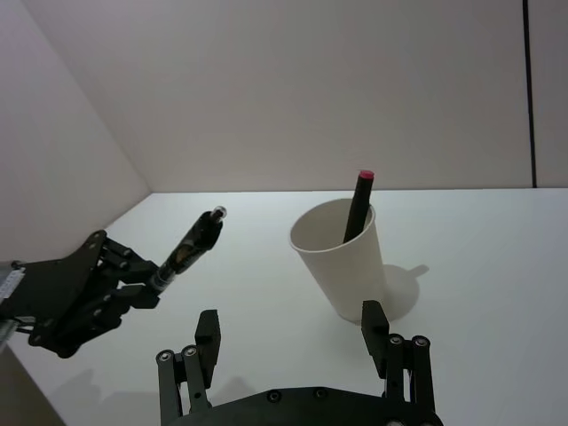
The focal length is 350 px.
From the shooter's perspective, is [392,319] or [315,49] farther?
[315,49]

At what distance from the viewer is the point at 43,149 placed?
797 millimetres

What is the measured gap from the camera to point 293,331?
42.0cm

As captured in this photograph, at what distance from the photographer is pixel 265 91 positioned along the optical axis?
0.589 m

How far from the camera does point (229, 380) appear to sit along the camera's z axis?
1.311 feet

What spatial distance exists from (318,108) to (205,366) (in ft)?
1.554

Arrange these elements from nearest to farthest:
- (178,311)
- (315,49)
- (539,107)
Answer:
(539,107), (315,49), (178,311)

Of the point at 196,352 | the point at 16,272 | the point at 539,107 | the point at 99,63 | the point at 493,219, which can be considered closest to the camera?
the point at 196,352

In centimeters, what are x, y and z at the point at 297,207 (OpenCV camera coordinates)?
(3.0, -1.2, 64.9)

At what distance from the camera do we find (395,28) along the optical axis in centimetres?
41.9

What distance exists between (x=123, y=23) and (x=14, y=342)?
2.090 feet

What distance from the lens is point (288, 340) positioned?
0.412 meters

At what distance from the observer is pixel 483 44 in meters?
0.381

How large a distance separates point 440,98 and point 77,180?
2.711 ft

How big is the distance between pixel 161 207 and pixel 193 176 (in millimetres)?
124

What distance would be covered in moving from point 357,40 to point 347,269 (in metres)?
0.303

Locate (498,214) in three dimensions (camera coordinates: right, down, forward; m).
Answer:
(0.275, 0.001, 0.441)

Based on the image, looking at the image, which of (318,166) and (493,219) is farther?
(318,166)

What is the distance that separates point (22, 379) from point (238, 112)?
63.6 centimetres

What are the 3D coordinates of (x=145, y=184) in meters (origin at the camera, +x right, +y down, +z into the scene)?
(-0.392, -0.084, 1.000)

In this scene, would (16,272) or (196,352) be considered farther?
(16,272)

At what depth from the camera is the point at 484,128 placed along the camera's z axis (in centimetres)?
43.7

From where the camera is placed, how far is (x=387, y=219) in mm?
523
